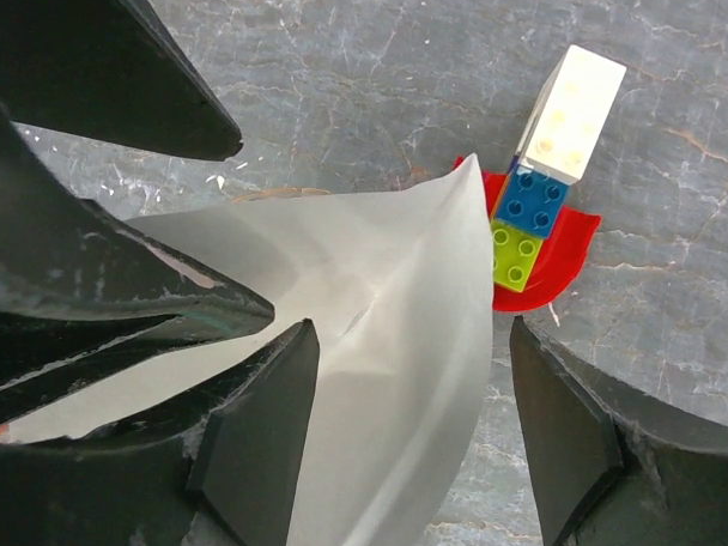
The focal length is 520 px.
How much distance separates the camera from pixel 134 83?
0.14 meters

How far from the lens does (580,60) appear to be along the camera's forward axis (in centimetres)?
25.6

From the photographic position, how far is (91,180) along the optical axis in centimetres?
36.0

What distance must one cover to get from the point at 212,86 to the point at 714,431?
0.35 meters

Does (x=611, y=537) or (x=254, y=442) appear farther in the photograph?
(x=254, y=442)

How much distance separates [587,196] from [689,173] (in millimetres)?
71

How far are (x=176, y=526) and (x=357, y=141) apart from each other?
30.2cm

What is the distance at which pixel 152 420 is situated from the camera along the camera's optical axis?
0.08 metres

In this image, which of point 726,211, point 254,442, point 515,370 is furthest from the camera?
point 726,211

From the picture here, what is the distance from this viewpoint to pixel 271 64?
35.0 cm

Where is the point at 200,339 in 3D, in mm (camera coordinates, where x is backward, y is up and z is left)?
(-137, -17, 41)

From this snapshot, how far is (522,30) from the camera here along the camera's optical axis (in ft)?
1.10

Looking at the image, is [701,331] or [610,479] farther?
[701,331]

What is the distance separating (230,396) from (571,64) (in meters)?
0.25

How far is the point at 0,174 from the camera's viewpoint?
0.06 metres

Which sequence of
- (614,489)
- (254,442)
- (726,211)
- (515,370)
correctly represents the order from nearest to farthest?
1. (614,489)
2. (254,442)
3. (515,370)
4. (726,211)

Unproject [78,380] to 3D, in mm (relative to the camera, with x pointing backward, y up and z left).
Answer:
(-119, -23, 61)

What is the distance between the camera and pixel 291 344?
4.87 inches

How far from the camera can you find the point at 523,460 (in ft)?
1.08

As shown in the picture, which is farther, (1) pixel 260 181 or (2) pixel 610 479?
(1) pixel 260 181

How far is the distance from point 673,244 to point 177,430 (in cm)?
34.2

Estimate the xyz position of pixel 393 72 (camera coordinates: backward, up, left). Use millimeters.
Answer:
(-343, 133, -20)

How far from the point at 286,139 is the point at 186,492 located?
0.30 metres
